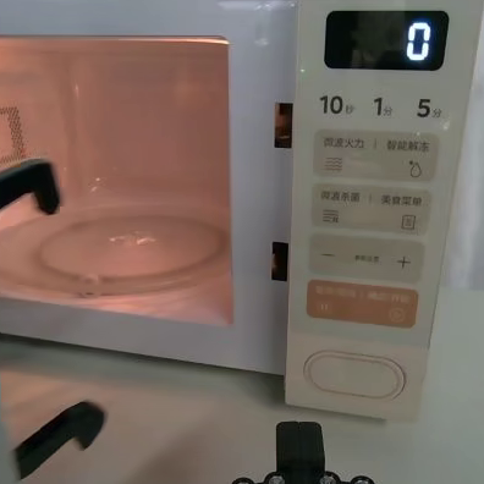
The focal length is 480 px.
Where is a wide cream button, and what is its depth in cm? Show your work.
Pixel: (355, 373)
Edge pixels: (304, 367), (405, 381)
Size in the image = sqrt((405 - 304)**2 + (381 - 367)**2) = 102 px
True size ~ 5.8 cm
Distance = focal length * true size / size in the image = 480 * 5.8 / 102 = 27.3 cm
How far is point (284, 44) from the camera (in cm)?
22.1
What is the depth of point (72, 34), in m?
0.241
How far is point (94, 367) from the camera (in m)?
0.350
